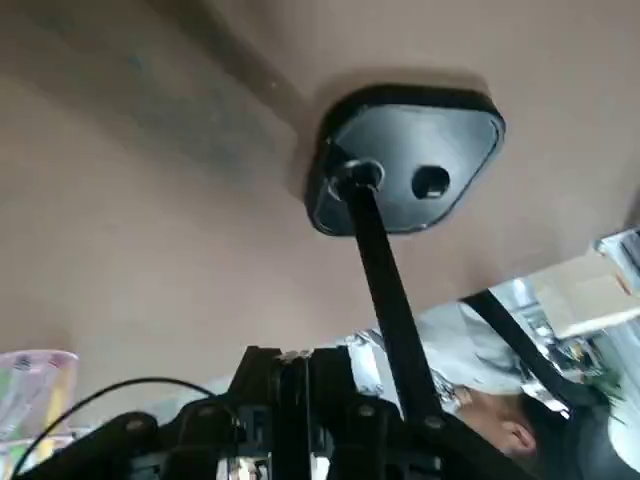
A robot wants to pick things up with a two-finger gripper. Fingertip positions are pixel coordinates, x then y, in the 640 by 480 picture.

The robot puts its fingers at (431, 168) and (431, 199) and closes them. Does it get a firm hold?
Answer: Yes

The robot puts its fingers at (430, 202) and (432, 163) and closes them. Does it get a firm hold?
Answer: Yes

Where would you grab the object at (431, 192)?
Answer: [[430, 202], [434, 163]]

